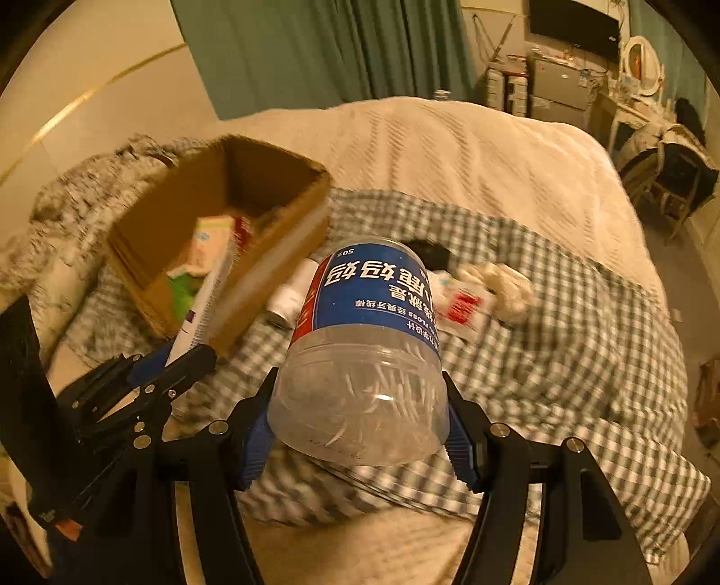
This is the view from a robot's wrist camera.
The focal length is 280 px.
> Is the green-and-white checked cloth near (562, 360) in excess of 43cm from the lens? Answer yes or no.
No.
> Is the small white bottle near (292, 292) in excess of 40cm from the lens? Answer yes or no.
No.
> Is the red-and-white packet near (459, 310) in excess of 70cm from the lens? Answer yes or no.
No.
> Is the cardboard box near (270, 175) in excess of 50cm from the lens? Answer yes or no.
No.
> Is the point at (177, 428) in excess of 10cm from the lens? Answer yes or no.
Yes.
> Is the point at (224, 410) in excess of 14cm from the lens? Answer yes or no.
Yes.
